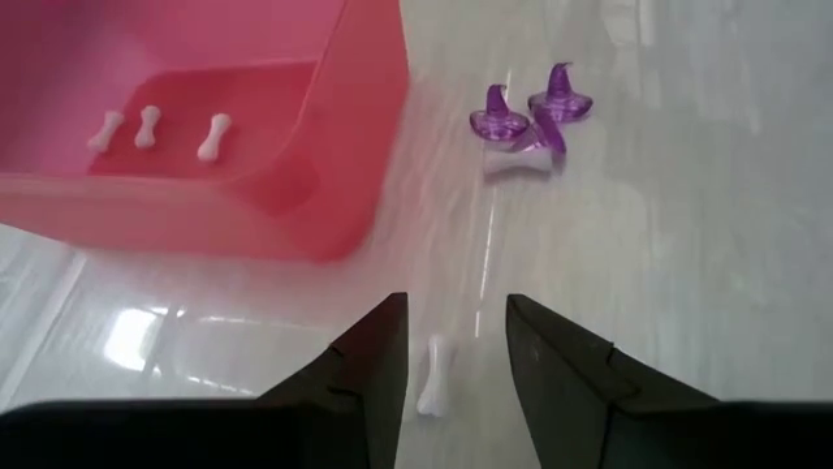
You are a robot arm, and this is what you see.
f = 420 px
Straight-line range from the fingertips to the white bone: 1.4 inches.
